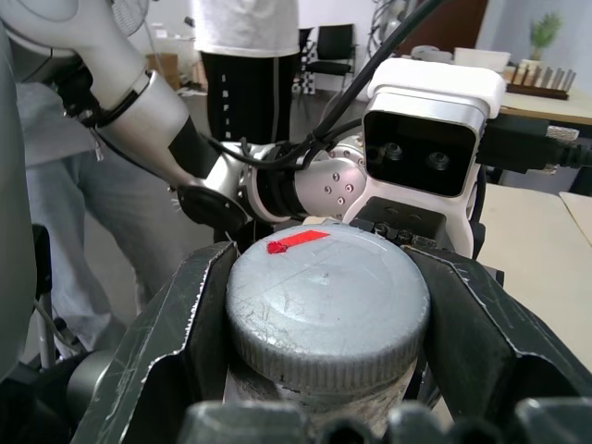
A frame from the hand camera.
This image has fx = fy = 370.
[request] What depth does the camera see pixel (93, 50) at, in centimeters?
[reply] 23.8 cm
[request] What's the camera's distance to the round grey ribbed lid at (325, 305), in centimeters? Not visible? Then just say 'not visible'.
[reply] 7.5 cm
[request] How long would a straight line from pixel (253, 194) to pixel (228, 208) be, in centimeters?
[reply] 3.1 cm
